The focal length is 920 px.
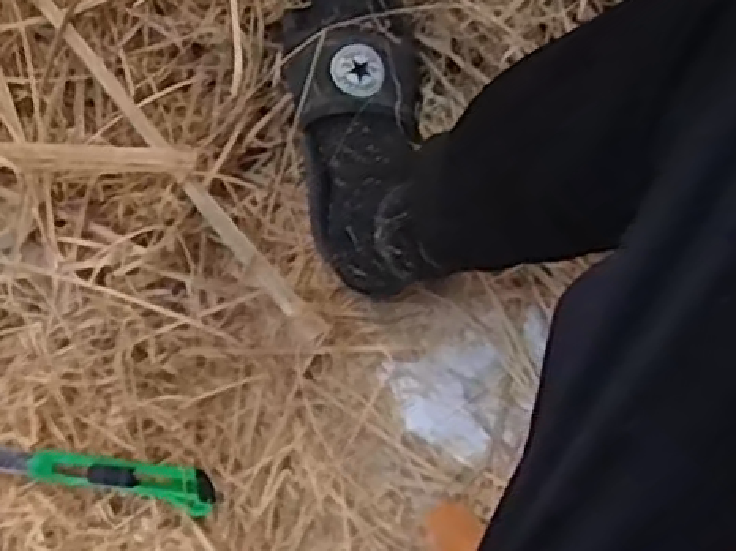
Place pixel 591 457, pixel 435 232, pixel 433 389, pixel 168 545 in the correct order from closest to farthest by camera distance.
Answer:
pixel 591 457 < pixel 435 232 < pixel 168 545 < pixel 433 389

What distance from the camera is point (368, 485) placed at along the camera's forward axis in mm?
761

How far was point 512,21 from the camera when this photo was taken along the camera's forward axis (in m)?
0.718

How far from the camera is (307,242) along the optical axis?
790 millimetres

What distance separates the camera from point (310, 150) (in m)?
0.744

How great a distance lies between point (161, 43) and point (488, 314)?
353 millimetres

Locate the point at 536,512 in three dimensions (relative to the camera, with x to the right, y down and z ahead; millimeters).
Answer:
(71, 101, 417)

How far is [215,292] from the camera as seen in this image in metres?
0.770

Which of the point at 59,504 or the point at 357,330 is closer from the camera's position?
the point at 59,504

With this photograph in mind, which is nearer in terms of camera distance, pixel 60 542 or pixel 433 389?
pixel 60 542

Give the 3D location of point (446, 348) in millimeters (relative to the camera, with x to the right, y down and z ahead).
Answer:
(64, 60, 798)

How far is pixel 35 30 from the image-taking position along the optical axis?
71.3 cm

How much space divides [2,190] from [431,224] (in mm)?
353

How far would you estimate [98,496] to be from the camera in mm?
718

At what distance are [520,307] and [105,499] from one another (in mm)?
371

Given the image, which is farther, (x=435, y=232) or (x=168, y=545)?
(x=168, y=545)

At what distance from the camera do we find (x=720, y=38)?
0.395 meters

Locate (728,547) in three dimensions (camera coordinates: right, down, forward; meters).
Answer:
(0.143, 0.107, 0.399)

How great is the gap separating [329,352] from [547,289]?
0.188 m

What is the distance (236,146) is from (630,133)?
1.338 ft

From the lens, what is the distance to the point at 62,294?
71.7 cm

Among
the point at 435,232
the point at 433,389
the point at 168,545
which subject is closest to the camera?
the point at 435,232

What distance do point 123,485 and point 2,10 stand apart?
398 mm
